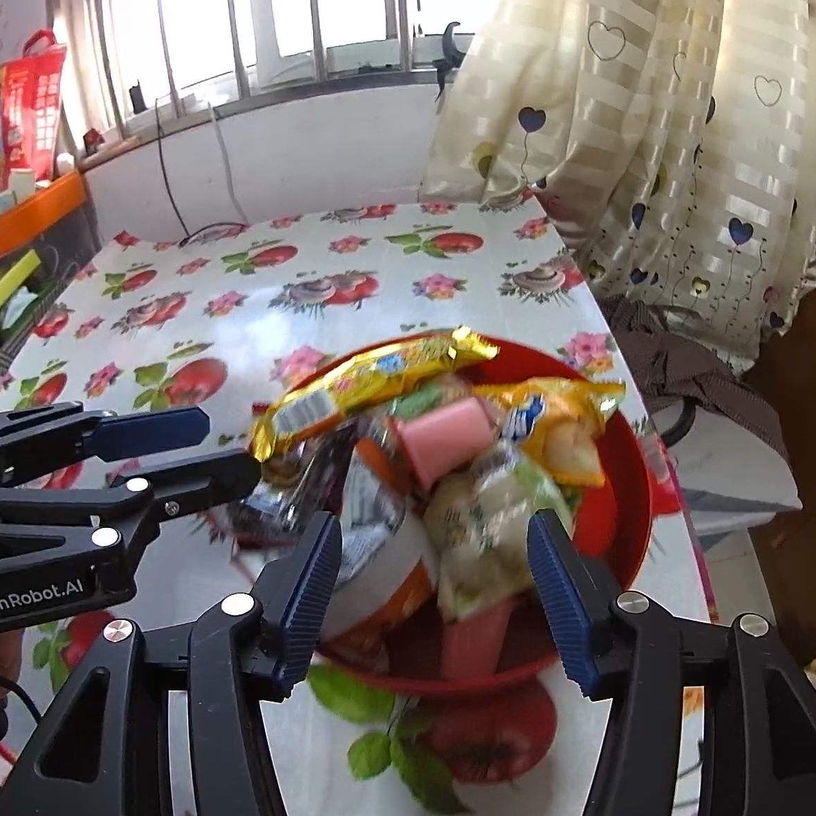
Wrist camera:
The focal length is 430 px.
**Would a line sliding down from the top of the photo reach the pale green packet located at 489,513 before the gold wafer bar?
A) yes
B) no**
B

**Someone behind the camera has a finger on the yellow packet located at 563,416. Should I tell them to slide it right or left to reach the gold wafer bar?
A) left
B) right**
A

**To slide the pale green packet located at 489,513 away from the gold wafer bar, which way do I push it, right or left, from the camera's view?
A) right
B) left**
A

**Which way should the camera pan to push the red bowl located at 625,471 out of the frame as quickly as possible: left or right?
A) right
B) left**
B

